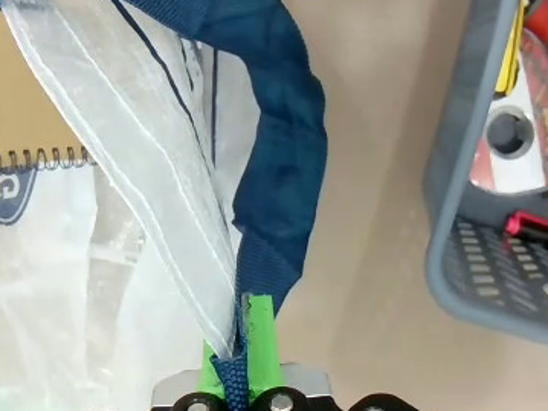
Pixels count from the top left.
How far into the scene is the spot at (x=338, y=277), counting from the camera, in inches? 13.7 in
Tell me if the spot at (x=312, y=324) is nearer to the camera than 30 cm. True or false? False
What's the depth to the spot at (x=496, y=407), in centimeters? 35.0 cm
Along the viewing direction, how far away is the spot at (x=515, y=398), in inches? 13.7 in
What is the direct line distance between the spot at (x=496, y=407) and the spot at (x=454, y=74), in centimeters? 22.9 cm
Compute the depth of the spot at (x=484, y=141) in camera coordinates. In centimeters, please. 30.6 cm
